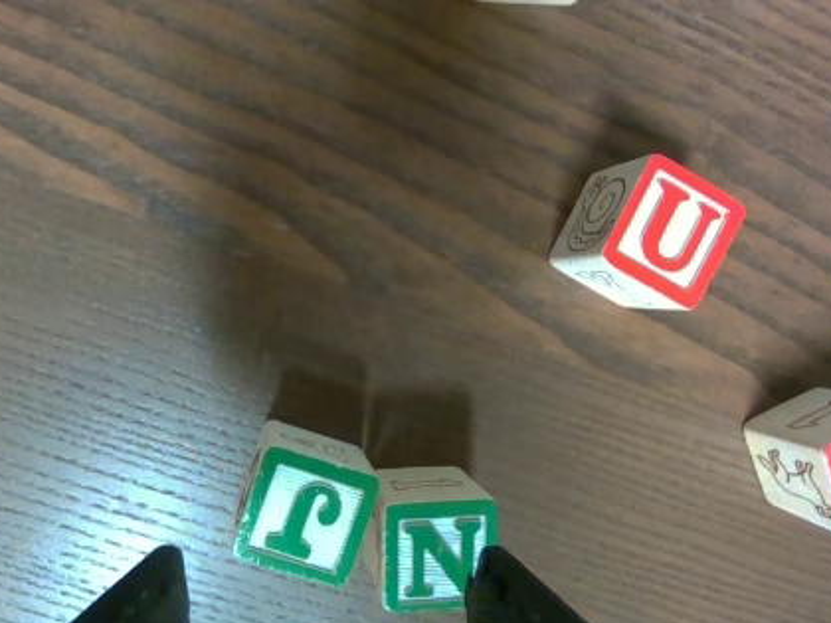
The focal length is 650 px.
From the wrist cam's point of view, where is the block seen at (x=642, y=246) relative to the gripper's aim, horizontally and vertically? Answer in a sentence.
Along its own axes, the gripper should go toward the block seen at (x=642, y=246) by 8.1 cm right and 2.7 cm up.

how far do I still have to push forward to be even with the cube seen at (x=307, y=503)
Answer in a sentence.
The fingertips would draw even with the cube seen at (x=307, y=503) after a forward move of 5.5 cm.

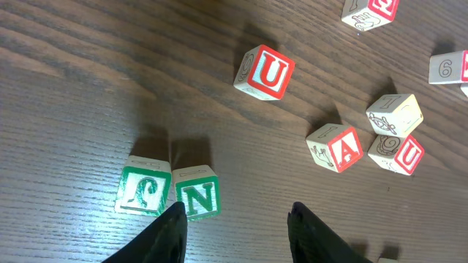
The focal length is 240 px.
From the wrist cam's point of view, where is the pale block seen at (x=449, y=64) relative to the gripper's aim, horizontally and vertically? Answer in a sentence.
Along its own axes, the gripper should go toward the pale block seen at (x=449, y=64) by 21.9 cm right and 2.8 cm up.

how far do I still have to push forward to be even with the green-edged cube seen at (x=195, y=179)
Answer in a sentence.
The fingertips would draw even with the green-edged cube seen at (x=195, y=179) after a forward move of 5.9 cm.

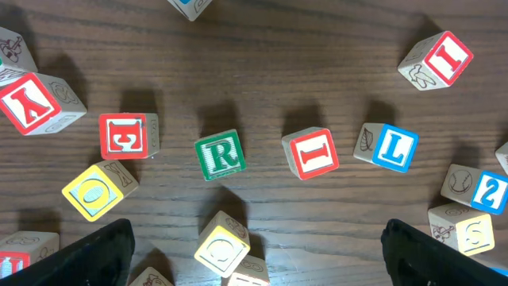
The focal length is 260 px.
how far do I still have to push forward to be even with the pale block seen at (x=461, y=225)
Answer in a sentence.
The fingertips would draw even with the pale block seen at (x=461, y=225) after a forward move of 8.2 cm.

